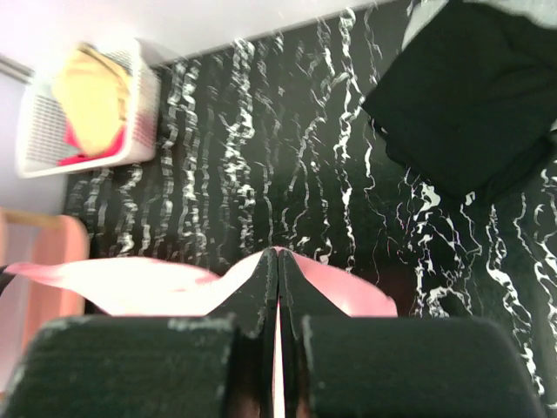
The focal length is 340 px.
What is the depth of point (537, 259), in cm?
43.9
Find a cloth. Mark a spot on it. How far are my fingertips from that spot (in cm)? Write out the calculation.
Where the fingertips would meet: at (277, 257), depth ~ 14.9 cm
Cloth: at (463, 106), depth ~ 45.9 cm
Ahead = object depth - fingertip depth = 45.9 - 14.9 = 31.0 cm
Right of the fingertips ~ 24.8 cm
Down from the fingertips ~ -16.3 cm
Total distance = sqrt(ahead**2 + right**2 + down**2) = sqrt(31.0**2 + 24.8**2 + (-16.3)**2) = 42.9 cm
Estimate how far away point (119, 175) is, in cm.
77.6
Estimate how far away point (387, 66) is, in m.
0.562
